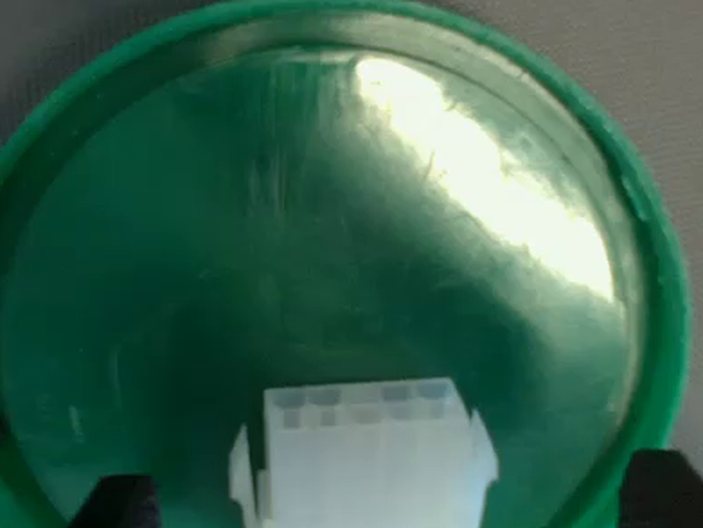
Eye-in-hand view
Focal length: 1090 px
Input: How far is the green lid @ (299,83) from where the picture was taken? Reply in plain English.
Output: Somewhere near 120 mm.
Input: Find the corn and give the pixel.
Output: I can't tell, because I don't see any corn.
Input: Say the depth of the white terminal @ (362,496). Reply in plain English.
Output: That's 122 mm.
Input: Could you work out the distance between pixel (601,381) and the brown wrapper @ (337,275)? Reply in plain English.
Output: This photo doesn't show any brown wrapper.
